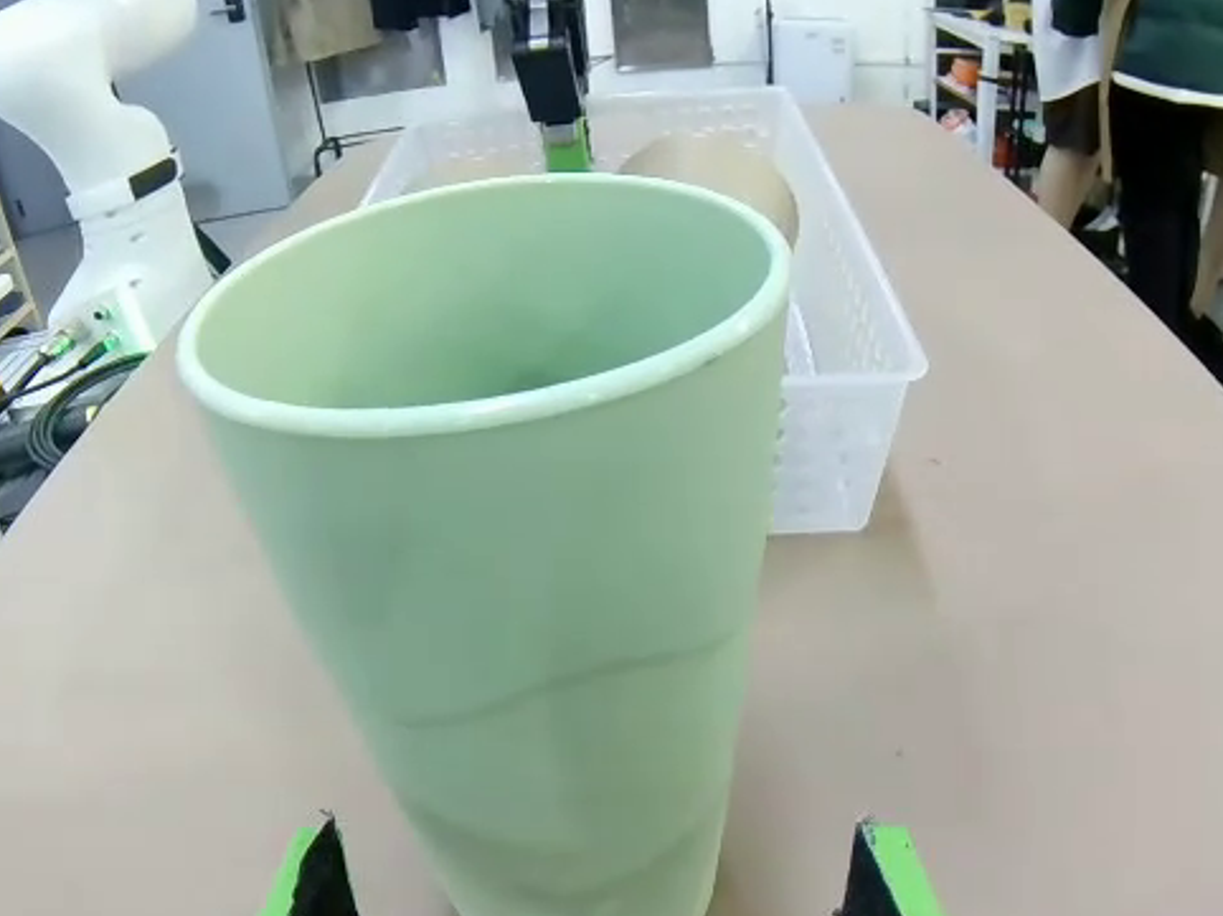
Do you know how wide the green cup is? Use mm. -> 67mm
